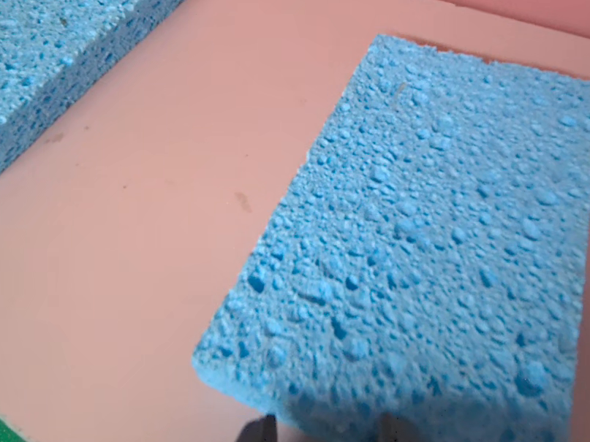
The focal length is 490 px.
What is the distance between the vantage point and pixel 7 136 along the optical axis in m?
0.159

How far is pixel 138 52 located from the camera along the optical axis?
19.4cm

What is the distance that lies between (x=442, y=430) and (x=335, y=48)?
0.447 ft

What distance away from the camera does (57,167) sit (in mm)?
162

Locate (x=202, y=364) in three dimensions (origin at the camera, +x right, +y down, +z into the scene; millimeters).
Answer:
(-19, 27, 108)

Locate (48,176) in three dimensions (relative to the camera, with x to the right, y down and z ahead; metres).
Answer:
(-0.077, -0.014, 0.160)

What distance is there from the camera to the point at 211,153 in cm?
16.0

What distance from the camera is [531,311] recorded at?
4.18 inches

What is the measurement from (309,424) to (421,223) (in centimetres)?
5.0

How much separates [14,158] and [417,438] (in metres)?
0.146

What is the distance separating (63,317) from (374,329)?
0.262 feet

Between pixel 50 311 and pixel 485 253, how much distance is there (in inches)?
4.34

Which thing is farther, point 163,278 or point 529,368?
point 163,278

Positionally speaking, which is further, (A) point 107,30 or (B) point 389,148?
(A) point 107,30

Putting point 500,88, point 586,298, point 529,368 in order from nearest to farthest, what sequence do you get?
point 529,368 → point 586,298 → point 500,88

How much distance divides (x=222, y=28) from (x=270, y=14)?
2.1 centimetres

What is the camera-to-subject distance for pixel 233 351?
0.353 ft

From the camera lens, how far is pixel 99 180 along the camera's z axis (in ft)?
0.516

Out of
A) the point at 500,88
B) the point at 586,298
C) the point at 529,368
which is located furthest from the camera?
the point at 500,88

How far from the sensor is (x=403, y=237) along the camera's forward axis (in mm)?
119

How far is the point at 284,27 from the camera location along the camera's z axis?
19.7 cm

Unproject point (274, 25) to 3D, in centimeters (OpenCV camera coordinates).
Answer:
(-0.8, -7.6, 19.8)

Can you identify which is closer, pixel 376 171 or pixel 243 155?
pixel 376 171
